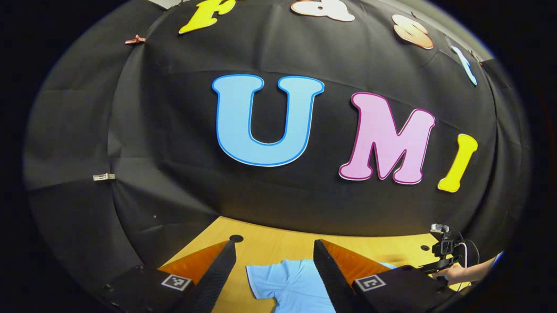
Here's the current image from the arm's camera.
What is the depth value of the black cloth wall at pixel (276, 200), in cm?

About 57.1 cm from the camera.

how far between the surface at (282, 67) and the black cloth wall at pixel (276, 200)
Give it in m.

About 0.482 m apart.

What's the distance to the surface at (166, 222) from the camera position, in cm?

The surface at (166, 222) sits about 57.0 cm away.

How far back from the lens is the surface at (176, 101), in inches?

Estimated at 19.7 in.

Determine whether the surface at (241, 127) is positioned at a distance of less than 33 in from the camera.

yes

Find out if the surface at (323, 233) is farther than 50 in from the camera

no

